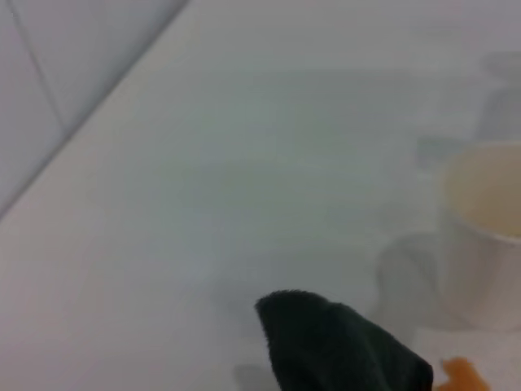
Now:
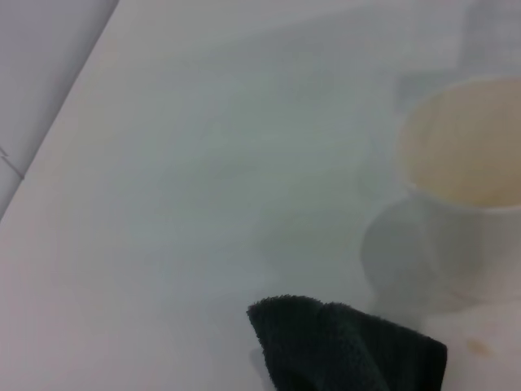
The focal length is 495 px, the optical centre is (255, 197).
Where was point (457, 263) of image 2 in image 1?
[463, 288]
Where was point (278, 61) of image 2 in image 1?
[323, 95]
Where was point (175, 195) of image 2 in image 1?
[212, 186]
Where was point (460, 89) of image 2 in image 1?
[496, 146]
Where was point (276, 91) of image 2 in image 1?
[318, 120]
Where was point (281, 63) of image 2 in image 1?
[326, 97]
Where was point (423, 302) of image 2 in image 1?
[422, 321]
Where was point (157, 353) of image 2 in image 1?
[175, 313]
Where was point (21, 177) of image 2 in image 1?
[68, 138]
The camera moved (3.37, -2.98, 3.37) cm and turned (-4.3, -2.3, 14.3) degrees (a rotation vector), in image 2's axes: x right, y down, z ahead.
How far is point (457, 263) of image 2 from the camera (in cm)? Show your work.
Same point in image 1: (463, 288)
Lens distortion: small
Corrected for the turn = (463, 288) rotated by (4.3, 2.3, -14.3) degrees = (497, 195)
Parallax in y = 195 - 263 = -68 px
Pixels from centre = 195 - 197 = -2 px
Depth = (focal length * move down - pixels from centre * move ahead) / parallax = (495 * (-2.98) - (-2) * 3.37) / (-68) = (-1475.1 - (-6.74)) / (-68) = -1468.36 / (-68) = 21.6 cm
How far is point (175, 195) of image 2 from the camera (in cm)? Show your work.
Same point in image 1: (212, 186)
Lens distortion: small
Corrected for the turn = (212, 186) rotated by (4.3, 2.3, -14.3) degrees = (226, 158)
Parallax in x = 226 - 175 = 51 px
Pixels from centre = 226 - 255 = -29 px
Depth = (focal length * move right - pixels from centre * move ahead) / parallax = (495 * 3.37 - (-29) * 3.37) / 51 = (1668.15 - (-97.73)) / 51 = 1765.88 / 51 = 34.6 cm
